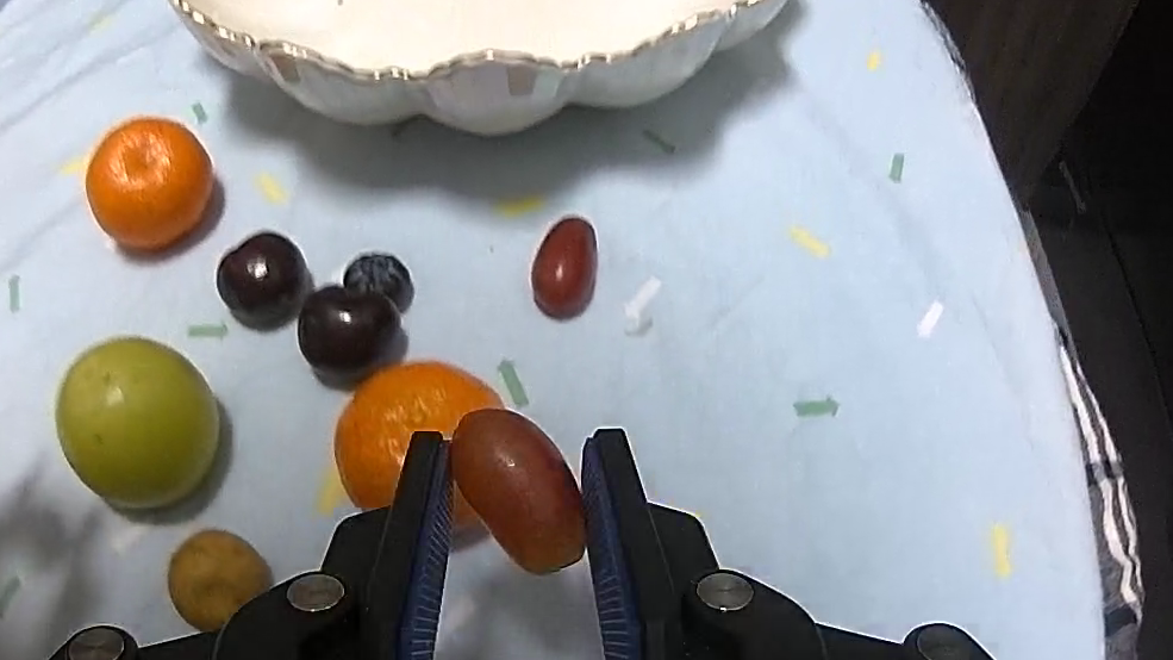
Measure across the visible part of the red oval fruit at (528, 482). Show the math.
Actual size ≈ 1.7 cm
Opposite edges: (480, 521), (562, 456)
Size in pixels = sqrt((562 - 480)^2 + (521 - 456)^2) = 105 px
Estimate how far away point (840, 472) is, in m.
0.186
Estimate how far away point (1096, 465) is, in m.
0.179
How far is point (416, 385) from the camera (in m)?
0.177
